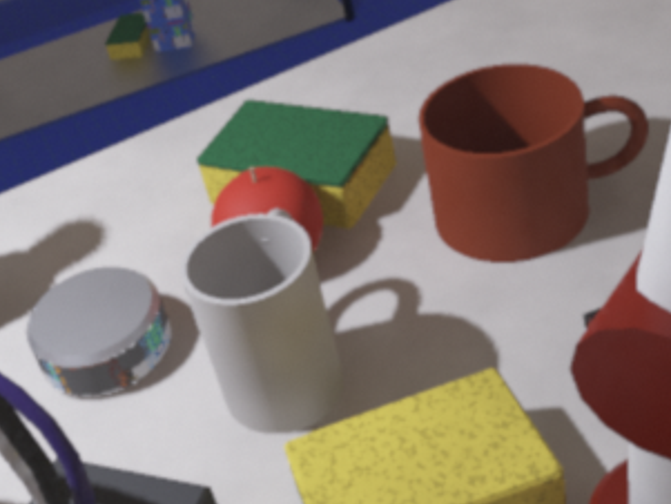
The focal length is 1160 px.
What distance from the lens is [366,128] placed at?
0.77 metres

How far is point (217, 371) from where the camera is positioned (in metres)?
0.62

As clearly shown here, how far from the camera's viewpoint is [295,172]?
74.2 centimetres

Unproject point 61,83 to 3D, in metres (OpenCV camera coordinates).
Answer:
(-0.555, -0.343, 2.304)

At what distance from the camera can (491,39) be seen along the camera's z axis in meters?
0.89

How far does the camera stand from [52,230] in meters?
0.81

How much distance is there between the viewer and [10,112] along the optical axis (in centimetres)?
225.7

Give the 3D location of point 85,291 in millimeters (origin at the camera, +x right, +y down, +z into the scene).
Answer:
(-153, 24, 700)

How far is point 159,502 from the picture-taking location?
0.56m

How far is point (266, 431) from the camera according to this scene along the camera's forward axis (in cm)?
63.5

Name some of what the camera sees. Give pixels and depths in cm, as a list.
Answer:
- mug (270, 331): 58.5 cm
- can (99, 331): 67.0 cm
- sponge (424, 480): 55.2 cm
